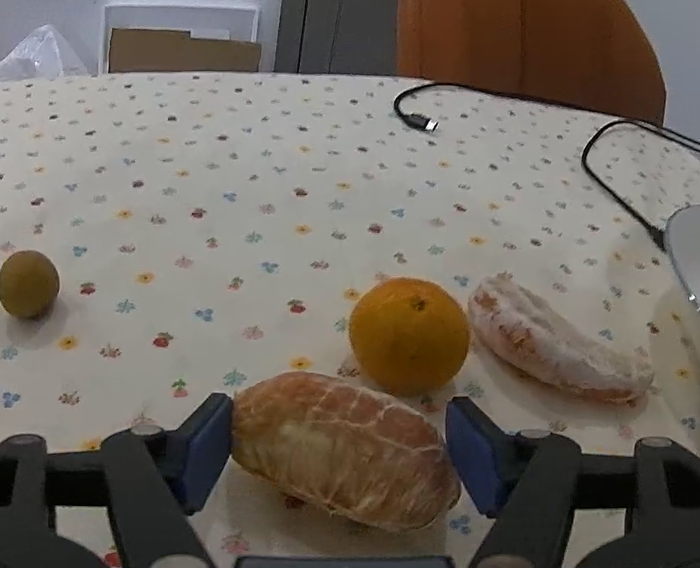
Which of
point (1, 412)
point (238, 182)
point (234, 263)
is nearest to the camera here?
point (1, 412)

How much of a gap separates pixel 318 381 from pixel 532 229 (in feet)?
0.66

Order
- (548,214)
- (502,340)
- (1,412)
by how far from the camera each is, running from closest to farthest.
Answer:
(1,412) < (502,340) < (548,214)

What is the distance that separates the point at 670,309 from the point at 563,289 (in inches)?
2.71

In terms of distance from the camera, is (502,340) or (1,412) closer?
(1,412)

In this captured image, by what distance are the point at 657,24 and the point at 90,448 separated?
1477mm

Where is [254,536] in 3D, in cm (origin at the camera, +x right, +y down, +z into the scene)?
(-2.7, 7.3, 14.8)

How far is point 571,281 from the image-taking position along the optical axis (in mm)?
267

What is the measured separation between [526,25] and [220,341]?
2.002 feet

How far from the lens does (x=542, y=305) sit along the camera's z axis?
9.24 inches

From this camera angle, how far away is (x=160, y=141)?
1.060 ft

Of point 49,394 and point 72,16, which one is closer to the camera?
point 49,394

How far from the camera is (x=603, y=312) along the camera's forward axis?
0.25 metres

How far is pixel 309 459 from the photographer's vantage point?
0.13 metres

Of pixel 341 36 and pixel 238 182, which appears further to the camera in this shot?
pixel 341 36

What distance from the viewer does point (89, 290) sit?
0.21 meters

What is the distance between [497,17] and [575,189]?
33.6 cm

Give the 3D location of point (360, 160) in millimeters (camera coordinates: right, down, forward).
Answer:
(6, -75, 332)

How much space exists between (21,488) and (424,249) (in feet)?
0.73

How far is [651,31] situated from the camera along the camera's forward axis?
3.799 feet

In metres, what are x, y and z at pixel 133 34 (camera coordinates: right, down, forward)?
(-0.608, -0.700, 1.375)

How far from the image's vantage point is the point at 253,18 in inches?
56.98

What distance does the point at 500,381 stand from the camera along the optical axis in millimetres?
211
